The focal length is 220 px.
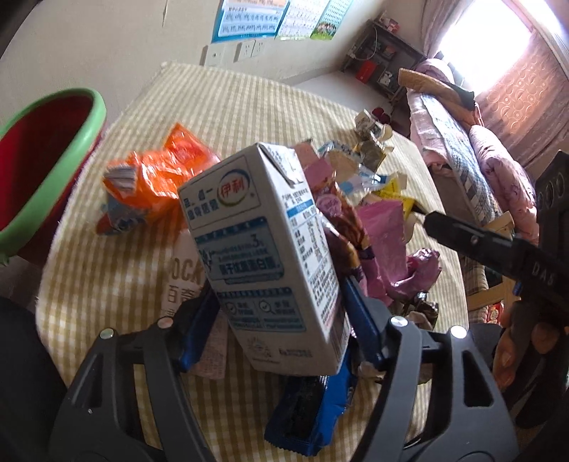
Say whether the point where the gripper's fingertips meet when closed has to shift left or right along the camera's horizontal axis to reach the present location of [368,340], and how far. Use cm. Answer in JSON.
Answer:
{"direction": "right", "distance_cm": 3.4}

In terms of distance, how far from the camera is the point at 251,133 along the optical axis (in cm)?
24.5

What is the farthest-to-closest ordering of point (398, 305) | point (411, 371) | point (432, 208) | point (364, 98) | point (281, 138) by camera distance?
1. point (364, 98)
2. point (432, 208)
3. point (281, 138)
4. point (398, 305)
5. point (411, 371)

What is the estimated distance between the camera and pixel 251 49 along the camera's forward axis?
0.674m

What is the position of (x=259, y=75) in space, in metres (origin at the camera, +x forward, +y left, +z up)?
(0.892, 0.115, 0.724)

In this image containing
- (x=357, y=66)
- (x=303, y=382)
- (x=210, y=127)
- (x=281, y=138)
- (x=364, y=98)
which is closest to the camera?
(x=303, y=382)

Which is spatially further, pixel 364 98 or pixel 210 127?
pixel 364 98

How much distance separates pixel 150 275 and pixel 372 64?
2598 mm

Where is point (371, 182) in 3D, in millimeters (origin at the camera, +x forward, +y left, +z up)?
(216, -93, 43)

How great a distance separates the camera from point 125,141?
18.0 cm

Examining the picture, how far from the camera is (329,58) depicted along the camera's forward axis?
1.426 meters

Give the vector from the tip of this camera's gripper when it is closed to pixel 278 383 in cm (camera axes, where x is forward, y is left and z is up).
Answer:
(0.3, 0.3, -8.6)

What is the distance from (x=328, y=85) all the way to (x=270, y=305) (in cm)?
189.4

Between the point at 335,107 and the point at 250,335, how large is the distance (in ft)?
1.277

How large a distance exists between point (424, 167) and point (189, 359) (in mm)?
491

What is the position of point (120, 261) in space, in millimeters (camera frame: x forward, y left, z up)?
(134, 127, -30)

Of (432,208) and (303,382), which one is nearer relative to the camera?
(303,382)

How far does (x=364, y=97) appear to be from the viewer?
1674mm

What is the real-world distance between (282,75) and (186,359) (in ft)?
4.481

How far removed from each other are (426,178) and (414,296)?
0.288m

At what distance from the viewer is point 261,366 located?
10.3 cm

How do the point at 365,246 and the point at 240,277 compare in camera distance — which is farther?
the point at 365,246

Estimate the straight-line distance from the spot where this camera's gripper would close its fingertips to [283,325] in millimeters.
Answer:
45

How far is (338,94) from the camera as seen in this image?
1.480 metres

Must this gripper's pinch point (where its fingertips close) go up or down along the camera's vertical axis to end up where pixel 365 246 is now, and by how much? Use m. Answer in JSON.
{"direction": "up", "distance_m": 0.020}

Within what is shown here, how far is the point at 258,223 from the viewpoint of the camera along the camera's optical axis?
0.254 ft

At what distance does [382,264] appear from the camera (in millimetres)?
168
